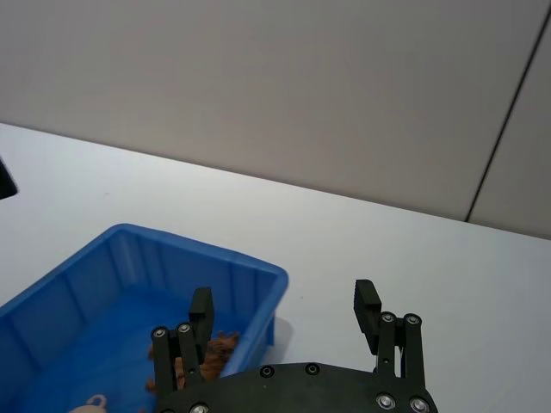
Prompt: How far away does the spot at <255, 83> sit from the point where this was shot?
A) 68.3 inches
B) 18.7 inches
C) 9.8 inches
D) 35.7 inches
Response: B

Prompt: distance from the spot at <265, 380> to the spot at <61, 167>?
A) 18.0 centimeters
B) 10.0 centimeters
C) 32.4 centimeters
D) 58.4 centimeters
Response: D

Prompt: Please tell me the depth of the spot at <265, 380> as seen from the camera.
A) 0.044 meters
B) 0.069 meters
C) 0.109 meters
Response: C

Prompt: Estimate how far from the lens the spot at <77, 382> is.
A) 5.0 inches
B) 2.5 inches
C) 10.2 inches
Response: C

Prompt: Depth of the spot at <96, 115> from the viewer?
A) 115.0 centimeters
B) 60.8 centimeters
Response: B

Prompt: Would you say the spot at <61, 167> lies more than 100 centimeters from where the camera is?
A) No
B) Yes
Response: A

